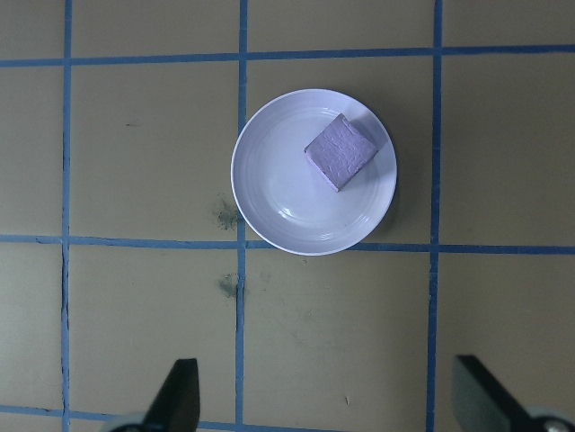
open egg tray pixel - No open egg tray in this image.
pixel of the block - column 340, row 151
depth of the spot at column 85, row 406 - 0.560 m.
